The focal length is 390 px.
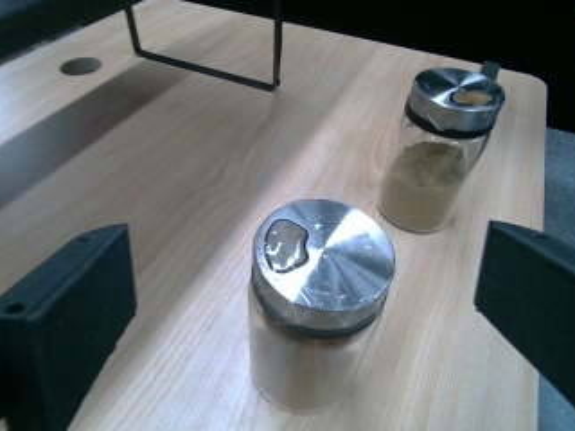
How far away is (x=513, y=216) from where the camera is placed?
1.461ft

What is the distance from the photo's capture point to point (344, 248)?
0.710 ft

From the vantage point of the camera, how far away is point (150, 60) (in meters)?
0.66

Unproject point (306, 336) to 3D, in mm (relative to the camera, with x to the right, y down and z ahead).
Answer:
(10, 64, 208)

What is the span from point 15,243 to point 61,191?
7.9cm

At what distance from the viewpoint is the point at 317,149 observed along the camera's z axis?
50.8 centimetres

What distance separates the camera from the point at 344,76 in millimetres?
662

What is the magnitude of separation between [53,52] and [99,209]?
434mm

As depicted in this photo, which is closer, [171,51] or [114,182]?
[114,182]

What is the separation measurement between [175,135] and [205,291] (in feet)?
0.82

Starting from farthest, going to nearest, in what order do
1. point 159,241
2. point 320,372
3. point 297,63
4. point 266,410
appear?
point 297,63 > point 159,241 > point 266,410 > point 320,372

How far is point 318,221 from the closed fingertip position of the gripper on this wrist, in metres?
0.11

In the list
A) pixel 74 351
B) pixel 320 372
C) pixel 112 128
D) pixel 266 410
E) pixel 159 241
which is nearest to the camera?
pixel 74 351

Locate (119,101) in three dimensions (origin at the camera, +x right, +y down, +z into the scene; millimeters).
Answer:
(-247, -167, 557)

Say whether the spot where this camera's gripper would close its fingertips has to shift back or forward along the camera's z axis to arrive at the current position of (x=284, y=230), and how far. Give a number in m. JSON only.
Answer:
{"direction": "forward", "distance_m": 0.103}

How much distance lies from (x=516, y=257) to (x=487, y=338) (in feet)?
0.95

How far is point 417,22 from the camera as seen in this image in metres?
1.05

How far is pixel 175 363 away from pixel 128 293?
240 millimetres

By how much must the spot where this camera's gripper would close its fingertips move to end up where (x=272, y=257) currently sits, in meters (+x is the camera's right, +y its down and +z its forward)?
(-0.011, 0.015, 0.092)

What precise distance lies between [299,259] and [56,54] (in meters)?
0.68

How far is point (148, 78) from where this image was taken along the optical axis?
0.61 m

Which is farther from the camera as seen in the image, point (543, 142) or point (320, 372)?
point (543, 142)

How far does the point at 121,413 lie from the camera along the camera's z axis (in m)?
0.27

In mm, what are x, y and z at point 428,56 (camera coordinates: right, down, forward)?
(262, -297, 743)

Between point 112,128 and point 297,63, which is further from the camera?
point 297,63

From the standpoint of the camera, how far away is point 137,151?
0.48 meters

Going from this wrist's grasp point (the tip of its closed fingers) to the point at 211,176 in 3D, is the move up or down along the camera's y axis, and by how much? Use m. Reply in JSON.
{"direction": "up", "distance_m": 0.053}
